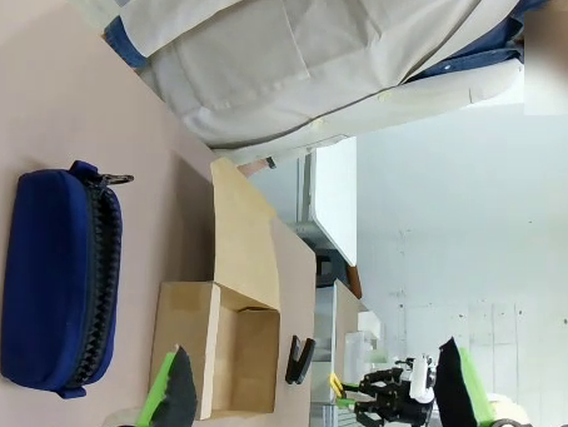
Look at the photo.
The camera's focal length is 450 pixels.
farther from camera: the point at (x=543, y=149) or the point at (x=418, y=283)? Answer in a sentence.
The point at (x=418, y=283) is deeper.
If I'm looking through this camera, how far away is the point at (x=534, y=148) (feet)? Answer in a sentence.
That's 7.4ft.
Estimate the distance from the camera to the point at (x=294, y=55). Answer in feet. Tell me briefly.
Roughly 2.2ft.
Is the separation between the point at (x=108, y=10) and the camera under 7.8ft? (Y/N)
Y
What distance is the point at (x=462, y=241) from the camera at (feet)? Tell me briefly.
Close to 10.9ft.
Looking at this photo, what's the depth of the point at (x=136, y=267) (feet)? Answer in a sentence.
The camera is 1.9ft from the point at (x=136, y=267).
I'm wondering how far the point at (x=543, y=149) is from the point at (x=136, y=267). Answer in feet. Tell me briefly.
Best guess: 7.8ft.
